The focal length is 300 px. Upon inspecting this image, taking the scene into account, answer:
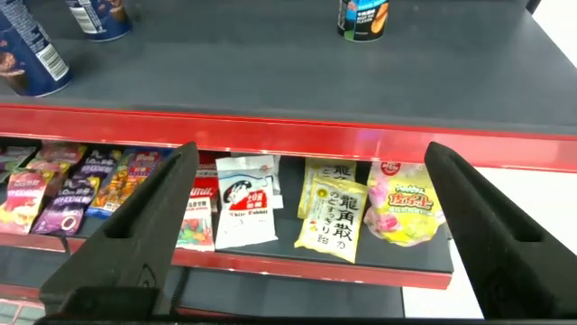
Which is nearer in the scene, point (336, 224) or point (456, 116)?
point (456, 116)

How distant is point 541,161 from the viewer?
309 millimetres

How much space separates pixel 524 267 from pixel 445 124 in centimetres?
26.2

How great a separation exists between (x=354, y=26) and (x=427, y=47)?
10.1 centimetres

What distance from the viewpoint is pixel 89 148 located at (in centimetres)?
86.8

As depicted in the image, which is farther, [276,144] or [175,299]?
[175,299]

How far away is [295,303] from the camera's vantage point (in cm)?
96.8

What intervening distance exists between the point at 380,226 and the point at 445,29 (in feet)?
1.278

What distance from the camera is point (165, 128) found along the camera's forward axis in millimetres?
333

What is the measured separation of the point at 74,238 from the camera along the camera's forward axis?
703 millimetres

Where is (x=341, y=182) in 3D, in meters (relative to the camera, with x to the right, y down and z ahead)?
(0.126, 0.045, 0.735)

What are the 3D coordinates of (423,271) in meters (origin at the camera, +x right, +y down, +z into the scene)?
(0.280, 0.225, 0.632)

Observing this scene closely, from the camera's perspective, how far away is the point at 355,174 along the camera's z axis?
0.771 m

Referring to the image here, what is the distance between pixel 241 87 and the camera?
35.2 centimetres

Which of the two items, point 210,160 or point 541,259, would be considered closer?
point 541,259

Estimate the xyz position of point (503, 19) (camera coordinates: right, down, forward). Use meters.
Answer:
(0.316, -0.216, 0.445)

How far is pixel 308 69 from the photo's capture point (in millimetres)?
371

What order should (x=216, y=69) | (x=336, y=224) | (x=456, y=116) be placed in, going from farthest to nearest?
(x=336, y=224)
(x=216, y=69)
(x=456, y=116)

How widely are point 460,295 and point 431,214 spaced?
0.672m

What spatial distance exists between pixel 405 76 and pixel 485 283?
0.313 metres

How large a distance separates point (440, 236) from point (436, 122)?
18.02 inches

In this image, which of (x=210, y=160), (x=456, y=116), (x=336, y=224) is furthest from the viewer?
(x=210, y=160)

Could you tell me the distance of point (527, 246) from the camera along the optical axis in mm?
77
